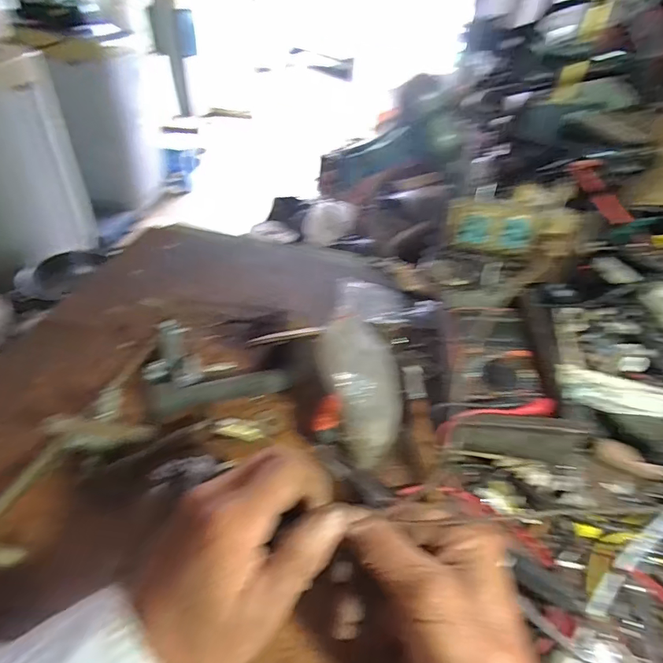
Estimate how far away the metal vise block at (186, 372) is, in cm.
44.2
